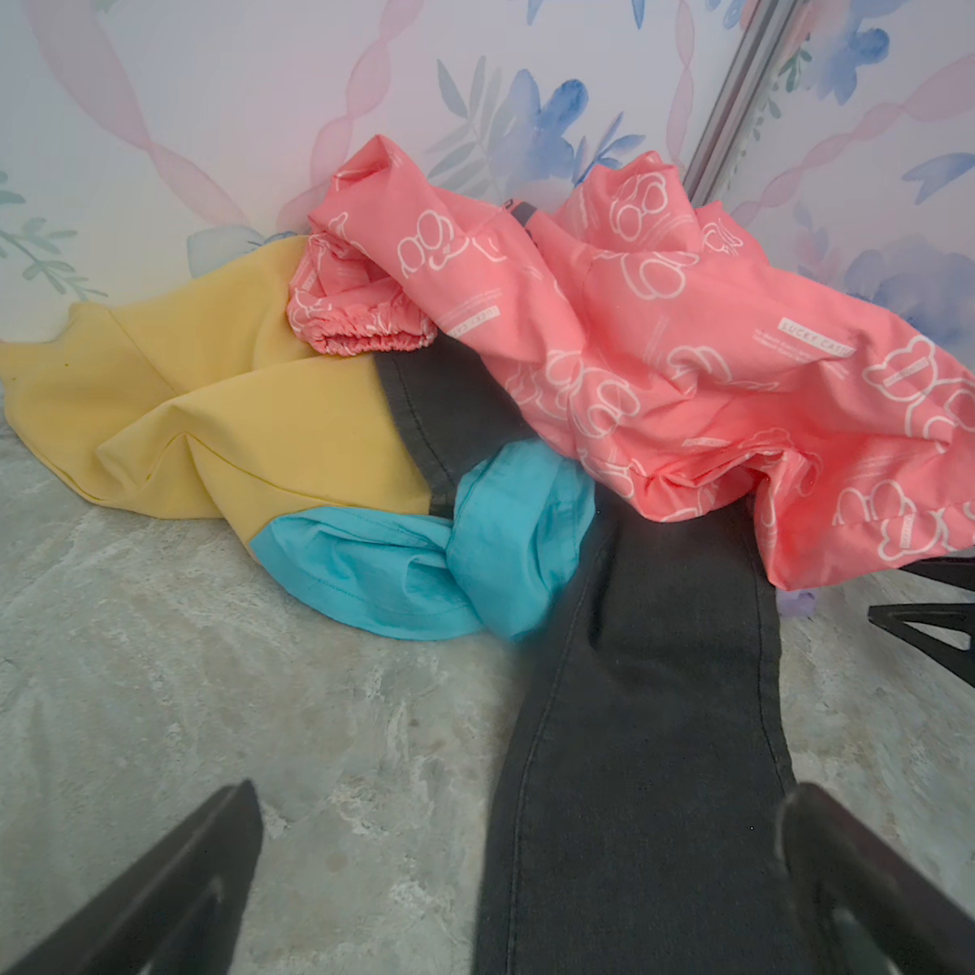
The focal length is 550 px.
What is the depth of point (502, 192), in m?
0.546
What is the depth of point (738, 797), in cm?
32.7
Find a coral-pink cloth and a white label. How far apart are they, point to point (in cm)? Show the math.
Coral-pink cloth: pixel (686, 367), depth ≈ 29.3 cm
White label: pixel (789, 327), depth ≈ 27.1 cm
Gap across the image ≈ 4.6 cm
Depth gap = 29.3 − 27.1 = 2.2 cm
Total distance = √(gap across the image² + depth gap²) = √(4.6² + 2.2²) = 5.1 cm
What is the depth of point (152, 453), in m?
0.322
